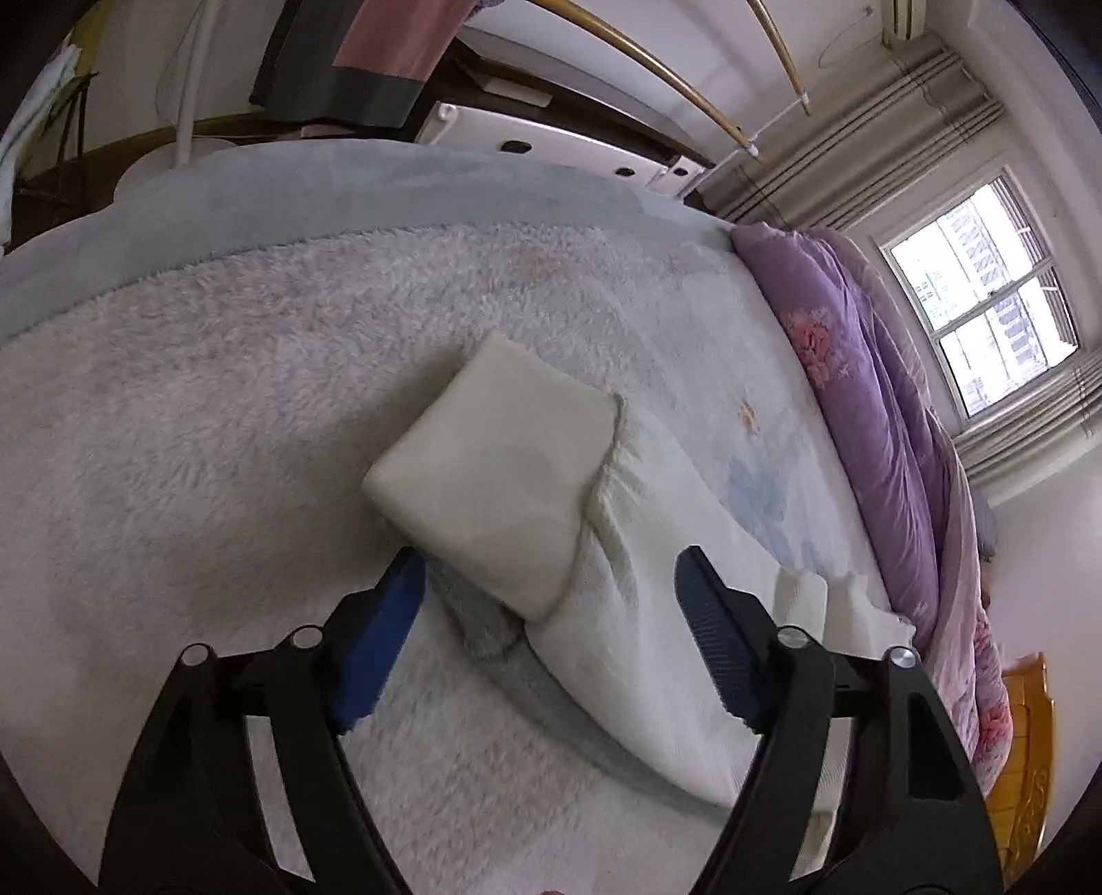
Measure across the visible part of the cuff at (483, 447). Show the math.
Real span ≈ 6.3 cm
Opposite edges: (428, 408), (582, 518)
Apparent span = √((582 - 428)² + (518 - 408)²) = 189 px
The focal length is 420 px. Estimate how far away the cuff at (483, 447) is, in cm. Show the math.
Distance from the camera = focal length · real span / apparent span = 420 · 6.3 / 189 = 14.0 cm
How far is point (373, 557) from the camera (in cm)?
12.8
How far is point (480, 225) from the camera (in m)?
0.214
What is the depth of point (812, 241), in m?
0.616
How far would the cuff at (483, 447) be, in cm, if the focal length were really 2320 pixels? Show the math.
Distance from the camera = focal length · real span / apparent span = 2320 · 6.3 / 189 = 77.3 cm
